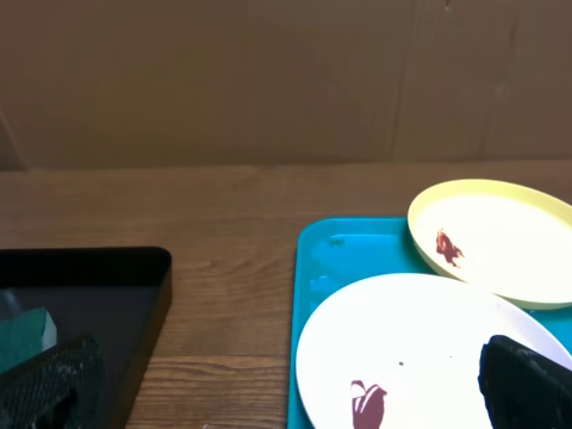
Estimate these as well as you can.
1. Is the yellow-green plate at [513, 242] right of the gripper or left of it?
right
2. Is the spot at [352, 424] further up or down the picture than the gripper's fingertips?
down
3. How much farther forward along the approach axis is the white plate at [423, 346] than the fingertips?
approx. 15.1 centimeters
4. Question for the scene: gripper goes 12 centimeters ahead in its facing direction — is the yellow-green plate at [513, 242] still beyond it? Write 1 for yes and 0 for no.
1
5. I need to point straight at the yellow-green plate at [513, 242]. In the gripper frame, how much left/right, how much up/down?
23.1 centimeters right; 13.2 centimeters down
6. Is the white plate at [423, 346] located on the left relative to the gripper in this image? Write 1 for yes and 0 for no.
0
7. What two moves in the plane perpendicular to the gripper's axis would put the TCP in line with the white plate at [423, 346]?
10.0 centimeters right; 14.8 centimeters down
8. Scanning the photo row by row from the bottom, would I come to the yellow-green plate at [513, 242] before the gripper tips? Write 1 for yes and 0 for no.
0
